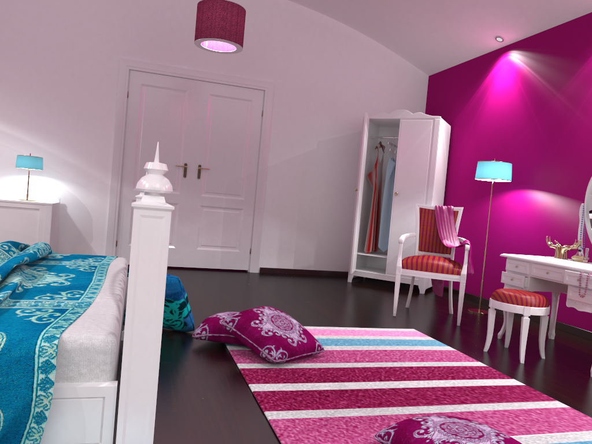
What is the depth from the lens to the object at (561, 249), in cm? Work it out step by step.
Edges: (546, 239), (581, 244)
Real size across the view ≈ 24.7 cm
Size in pixels = √((581 - 546)² + (244 - 239)²) = 35 px
Focal length ≈ 510 px
Distance from the camera = focal length × real size / size in pixels = 510 × 24.7 / 35 = 359.9 cm
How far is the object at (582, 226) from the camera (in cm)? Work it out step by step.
Edges: (583, 203), (581, 249)
Real size across the view ≈ 31.8 cm
Size in pixels = √((583 - 581)² + (249 - 203)²) = 46 px
Distance from the camera = focal length × real size / size in pixels = 510 × 31.8 / 46 = 352.6 cm
